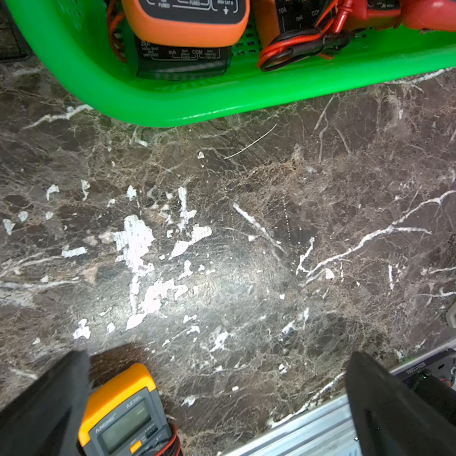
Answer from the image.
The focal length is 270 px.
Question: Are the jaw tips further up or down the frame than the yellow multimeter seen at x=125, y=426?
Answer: Up.

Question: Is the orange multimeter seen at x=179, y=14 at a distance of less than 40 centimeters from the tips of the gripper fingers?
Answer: Yep.

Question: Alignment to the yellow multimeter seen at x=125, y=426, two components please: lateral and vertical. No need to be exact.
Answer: Left 8 centimeters, then down 17 centimeters.

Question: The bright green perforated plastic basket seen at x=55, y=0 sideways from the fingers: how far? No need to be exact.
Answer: Left 8 centimeters.

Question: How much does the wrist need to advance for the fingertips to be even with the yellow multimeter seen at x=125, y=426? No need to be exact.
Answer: About 7 centimeters.

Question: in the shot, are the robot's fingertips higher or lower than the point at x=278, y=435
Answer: Higher.

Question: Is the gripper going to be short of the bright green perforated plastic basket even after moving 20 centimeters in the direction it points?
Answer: Nope.

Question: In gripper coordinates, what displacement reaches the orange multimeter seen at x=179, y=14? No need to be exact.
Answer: Left 2 centimeters, then up 11 centimeters, then forward 12 centimeters.

